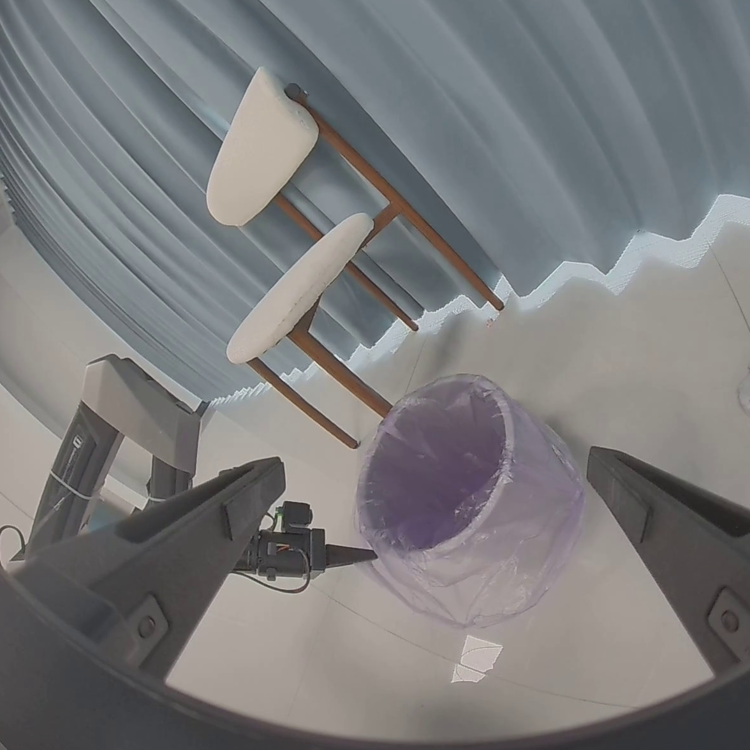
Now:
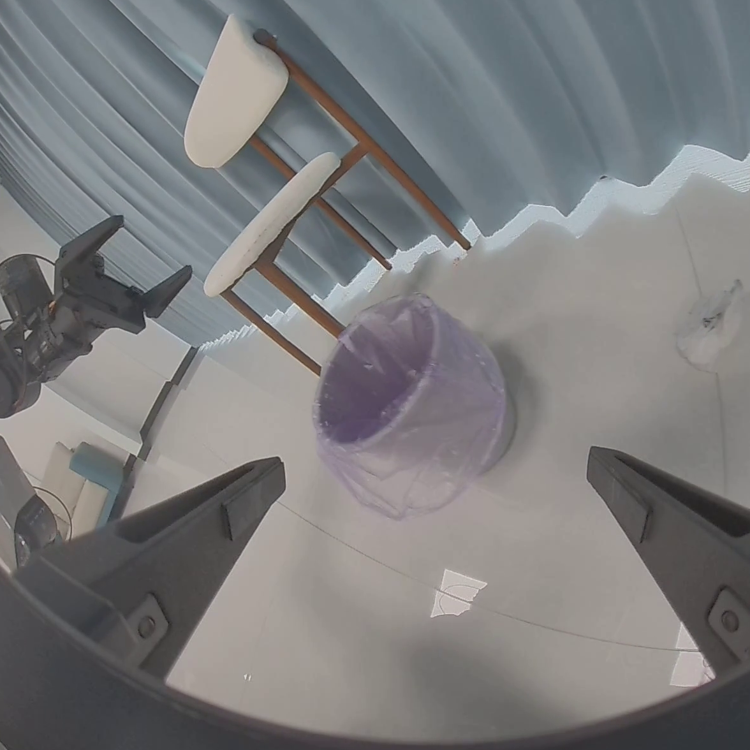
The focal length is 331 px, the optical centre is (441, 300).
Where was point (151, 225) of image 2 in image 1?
[169, 280]
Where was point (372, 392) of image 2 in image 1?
[421, 475]
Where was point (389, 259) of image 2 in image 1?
[416, 320]
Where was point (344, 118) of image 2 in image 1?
[374, 177]
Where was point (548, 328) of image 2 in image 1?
[600, 394]
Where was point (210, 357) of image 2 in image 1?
[221, 413]
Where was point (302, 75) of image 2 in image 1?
[331, 133]
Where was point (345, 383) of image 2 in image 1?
[397, 474]
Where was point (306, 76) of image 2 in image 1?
[335, 133]
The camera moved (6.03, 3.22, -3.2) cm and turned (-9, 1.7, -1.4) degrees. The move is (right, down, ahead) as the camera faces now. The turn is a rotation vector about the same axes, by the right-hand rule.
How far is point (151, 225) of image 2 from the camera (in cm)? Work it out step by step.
Same point in image 1: (169, 280)
Lens distortion: too large to triangulate
Depth by eye: about 121.8 cm
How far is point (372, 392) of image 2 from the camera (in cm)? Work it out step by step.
Same point in image 1: (421, 475)
Lens distortion: too large to triangulate
Depth by eye: about 49.0 cm
